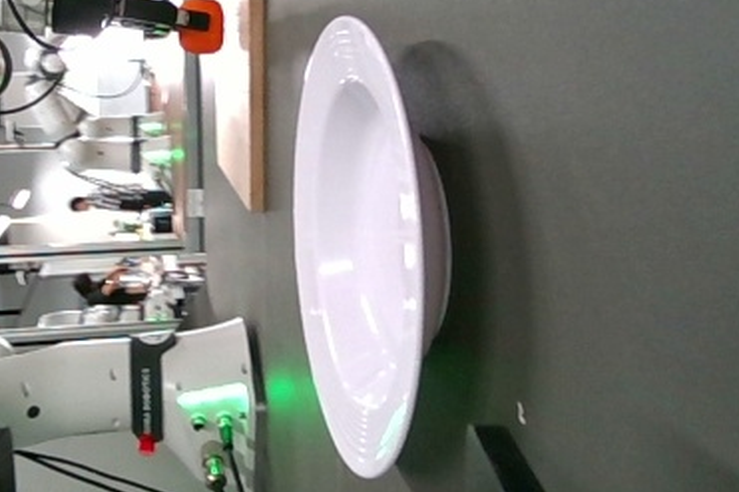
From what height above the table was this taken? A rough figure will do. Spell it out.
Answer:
one hundred thirty-six millimetres
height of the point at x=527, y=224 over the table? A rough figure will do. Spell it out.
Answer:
zero millimetres
